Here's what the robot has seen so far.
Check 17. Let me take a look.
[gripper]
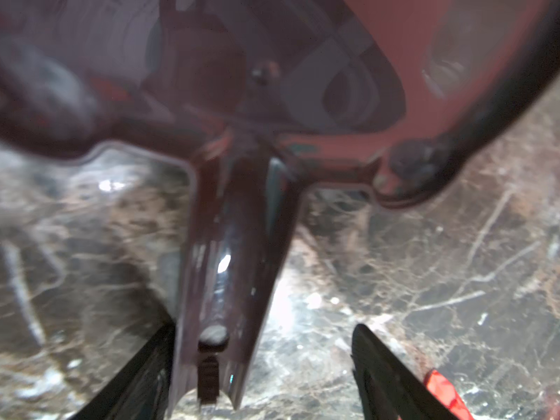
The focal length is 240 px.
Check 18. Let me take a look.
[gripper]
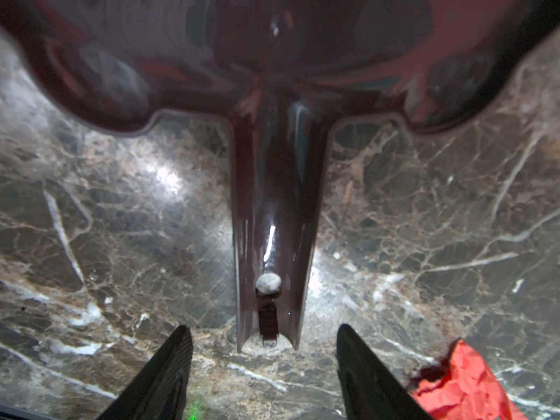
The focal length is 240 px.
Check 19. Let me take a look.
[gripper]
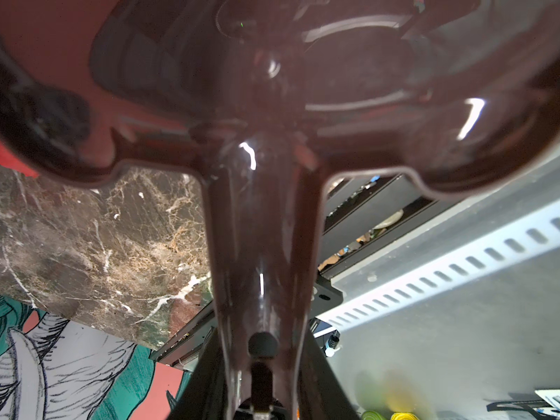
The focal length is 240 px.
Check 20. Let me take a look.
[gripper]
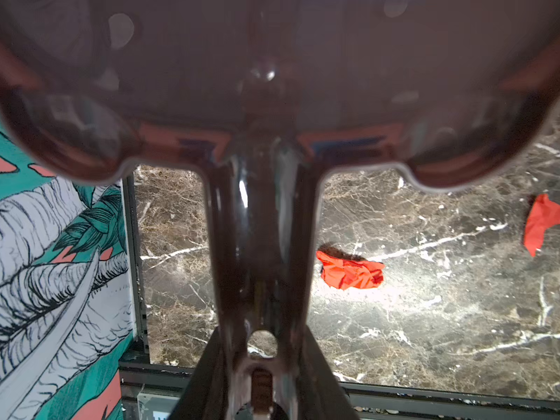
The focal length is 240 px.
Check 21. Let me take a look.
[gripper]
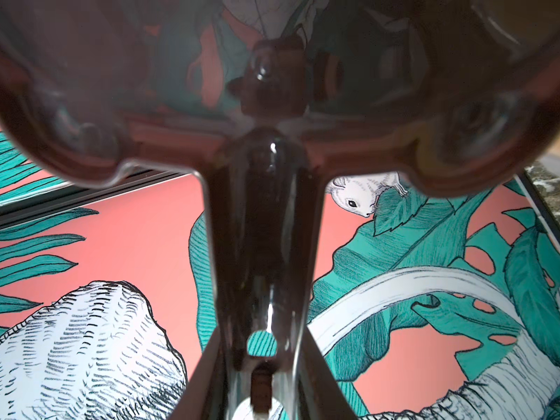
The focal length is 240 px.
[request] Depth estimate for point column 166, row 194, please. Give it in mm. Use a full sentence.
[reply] Point column 166, row 194 appears at a camera distance of 437 mm.
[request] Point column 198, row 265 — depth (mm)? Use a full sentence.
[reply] The camera sees point column 198, row 265 at a depth of 398 mm.
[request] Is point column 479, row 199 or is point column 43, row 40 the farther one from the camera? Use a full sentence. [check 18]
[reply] Between point column 43, row 40 and point column 479, row 199, the one that lies farther from the camera is point column 479, row 199.
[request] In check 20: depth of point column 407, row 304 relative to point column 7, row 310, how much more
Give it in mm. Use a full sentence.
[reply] Point column 407, row 304 is more remote from the camera than point column 7, row 310 by 132 mm.
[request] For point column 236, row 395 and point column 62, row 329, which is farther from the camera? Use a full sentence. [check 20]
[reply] Of point column 236, row 395 and point column 62, row 329, the camera is farther from point column 62, row 329.
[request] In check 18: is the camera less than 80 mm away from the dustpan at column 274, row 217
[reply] no
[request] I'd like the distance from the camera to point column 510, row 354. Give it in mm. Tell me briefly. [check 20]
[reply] Point column 510, row 354 sits 385 mm from the camera.
